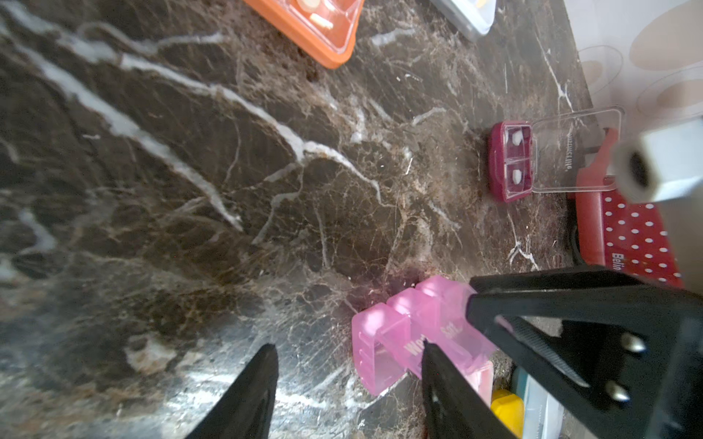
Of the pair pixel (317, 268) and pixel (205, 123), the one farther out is pixel (317, 268).
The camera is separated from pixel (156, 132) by 9 centimeters.
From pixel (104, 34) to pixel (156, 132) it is 3 centimeters.
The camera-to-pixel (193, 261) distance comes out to 10 centimeters.
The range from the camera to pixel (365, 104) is 15 centimeters.
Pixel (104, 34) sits 8 centimeters from the camera.
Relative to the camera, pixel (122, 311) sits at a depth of 9 centimeters.
